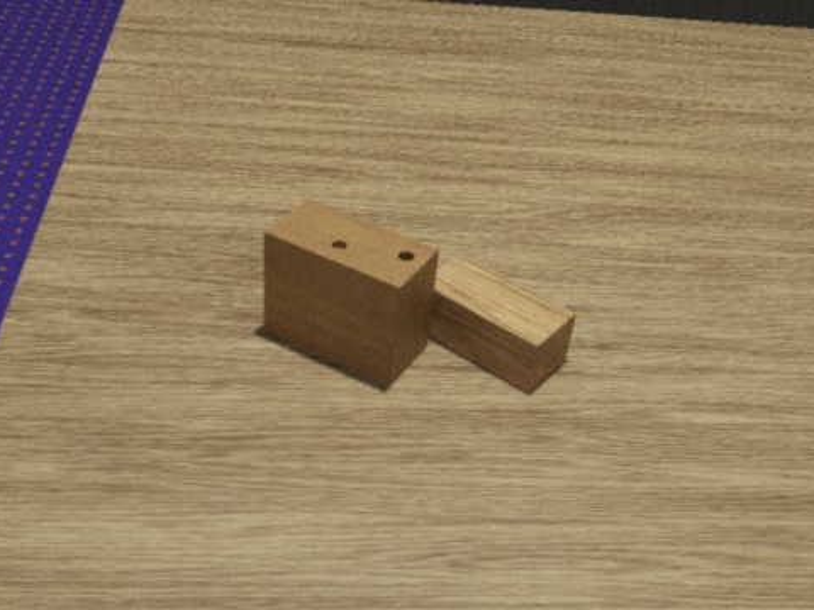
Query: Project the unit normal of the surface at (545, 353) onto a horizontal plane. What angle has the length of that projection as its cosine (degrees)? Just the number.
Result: 1
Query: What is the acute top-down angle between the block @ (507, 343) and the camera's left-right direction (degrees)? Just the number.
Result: 39
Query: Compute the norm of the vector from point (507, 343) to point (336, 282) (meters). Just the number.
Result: 0.103
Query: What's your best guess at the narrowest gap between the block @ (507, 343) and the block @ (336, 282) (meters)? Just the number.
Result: 0.007
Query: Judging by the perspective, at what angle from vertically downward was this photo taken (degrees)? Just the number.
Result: 52
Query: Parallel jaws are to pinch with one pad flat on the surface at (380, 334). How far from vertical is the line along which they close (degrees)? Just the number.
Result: 90
